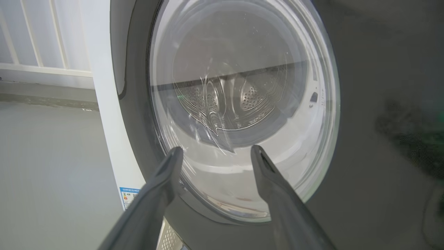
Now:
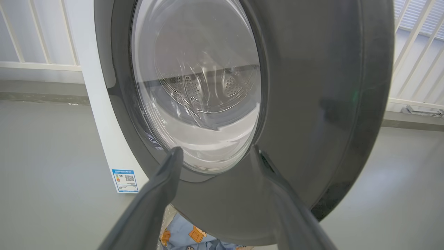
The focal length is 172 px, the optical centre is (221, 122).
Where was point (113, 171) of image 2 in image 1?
[120, 188]
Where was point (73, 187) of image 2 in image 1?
[78, 201]
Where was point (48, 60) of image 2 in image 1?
[65, 66]
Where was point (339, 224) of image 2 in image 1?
out of view
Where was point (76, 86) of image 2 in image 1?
[90, 92]
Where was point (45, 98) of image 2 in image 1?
[59, 103]
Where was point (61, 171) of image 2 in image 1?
[67, 181]
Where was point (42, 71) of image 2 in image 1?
[59, 76]
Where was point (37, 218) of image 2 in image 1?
[38, 234]
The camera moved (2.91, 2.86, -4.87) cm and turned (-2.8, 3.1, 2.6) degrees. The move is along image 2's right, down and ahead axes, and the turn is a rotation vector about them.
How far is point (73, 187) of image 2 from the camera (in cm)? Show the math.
Same point in image 1: (78, 201)
Lens distortion: too large to triangulate
Estimated depth ~ 59.5 cm
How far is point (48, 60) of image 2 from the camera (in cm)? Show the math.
Same point in image 1: (65, 66)
Lens distortion: too large to triangulate
Estimated depth ~ 104.3 cm
